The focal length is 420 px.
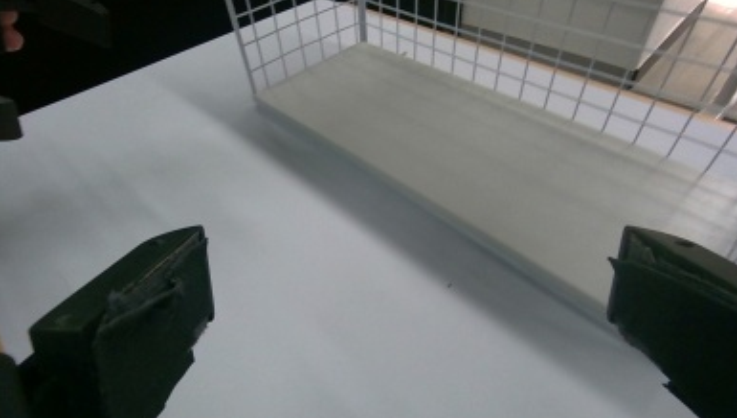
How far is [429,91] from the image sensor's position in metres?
0.397

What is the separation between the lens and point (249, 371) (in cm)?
23.4

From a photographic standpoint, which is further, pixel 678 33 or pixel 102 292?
pixel 678 33

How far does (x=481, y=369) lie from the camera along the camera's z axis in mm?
224

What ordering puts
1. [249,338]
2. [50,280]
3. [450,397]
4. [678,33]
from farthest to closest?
[678,33], [50,280], [249,338], [450,397]

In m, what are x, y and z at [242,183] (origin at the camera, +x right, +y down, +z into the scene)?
(-0.105, -0.021, 0.348)

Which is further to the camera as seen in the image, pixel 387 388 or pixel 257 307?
pixel 257 307

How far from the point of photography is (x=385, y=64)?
1.454ft

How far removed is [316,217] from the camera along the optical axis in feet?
1.032

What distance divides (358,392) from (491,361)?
2.93 inches

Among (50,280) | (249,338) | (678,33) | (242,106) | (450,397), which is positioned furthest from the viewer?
(678,33)

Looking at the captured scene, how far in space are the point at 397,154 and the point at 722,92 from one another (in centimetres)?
155.1

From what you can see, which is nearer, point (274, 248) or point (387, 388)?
point (387, 388)

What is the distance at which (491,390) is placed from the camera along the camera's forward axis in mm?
216

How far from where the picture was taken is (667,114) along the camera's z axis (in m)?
0.349

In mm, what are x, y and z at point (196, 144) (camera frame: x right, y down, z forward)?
(-161, -60, 391)

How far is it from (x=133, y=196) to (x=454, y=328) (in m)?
0.278

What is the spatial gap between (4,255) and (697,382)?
0.402 metres

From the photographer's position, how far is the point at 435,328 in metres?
0.244

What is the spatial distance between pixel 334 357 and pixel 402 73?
29.7cm

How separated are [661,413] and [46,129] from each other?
0.553 meters

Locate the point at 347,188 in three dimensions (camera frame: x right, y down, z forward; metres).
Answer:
(-0.017, -0.016, 0.333)

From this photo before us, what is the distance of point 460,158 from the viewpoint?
12.76 inches
